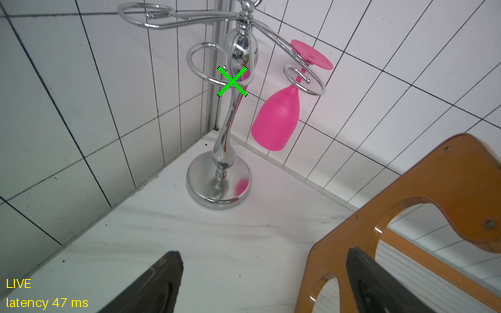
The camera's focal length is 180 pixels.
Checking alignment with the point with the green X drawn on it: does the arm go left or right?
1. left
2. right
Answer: 1
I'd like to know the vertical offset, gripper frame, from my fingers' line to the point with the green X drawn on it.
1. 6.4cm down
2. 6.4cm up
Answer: 2
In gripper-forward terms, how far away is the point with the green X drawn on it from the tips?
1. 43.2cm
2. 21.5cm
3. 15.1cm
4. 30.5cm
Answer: 2
